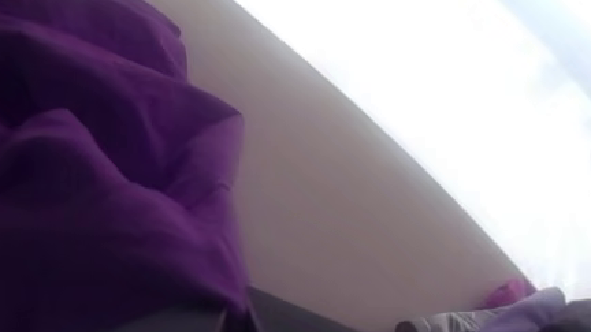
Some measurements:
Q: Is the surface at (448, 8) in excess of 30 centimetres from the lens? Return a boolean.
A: true
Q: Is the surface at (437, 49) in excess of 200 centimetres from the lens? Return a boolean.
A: false
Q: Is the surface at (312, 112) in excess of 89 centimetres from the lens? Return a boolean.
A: false
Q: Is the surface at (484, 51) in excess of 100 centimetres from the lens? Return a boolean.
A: false
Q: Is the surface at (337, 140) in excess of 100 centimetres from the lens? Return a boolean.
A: false
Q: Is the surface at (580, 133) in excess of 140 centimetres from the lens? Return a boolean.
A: false
